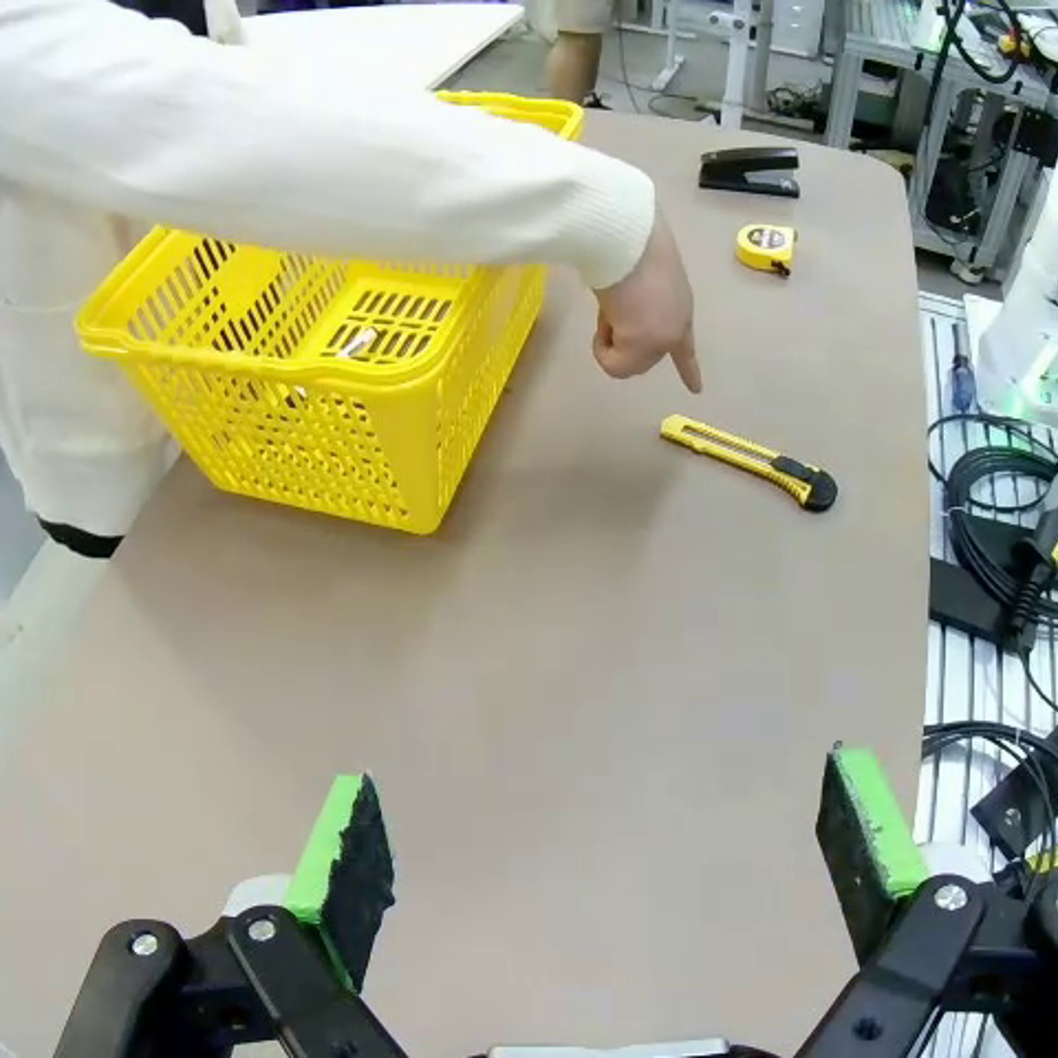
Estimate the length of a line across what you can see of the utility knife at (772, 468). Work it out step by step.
Physical span ≈ 14.3 cm
Edges: (669, 417), (834, 500)
Span in the image = sqrt((834 - 669)^2 + (500 - 417)^2) = 185 px
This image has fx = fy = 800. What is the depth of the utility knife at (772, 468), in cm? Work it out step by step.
Depth = focal length * physical span / span in the image = 800 * 14.3 / 185 = 61.8 cm
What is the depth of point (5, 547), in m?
1.64
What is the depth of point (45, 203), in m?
0.44
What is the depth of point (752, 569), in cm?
54.2
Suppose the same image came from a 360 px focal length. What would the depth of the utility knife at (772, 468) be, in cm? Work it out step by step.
Depth = focal length * physical span / span in the image = 360 * 14.3 / 185 = 27.8 cm
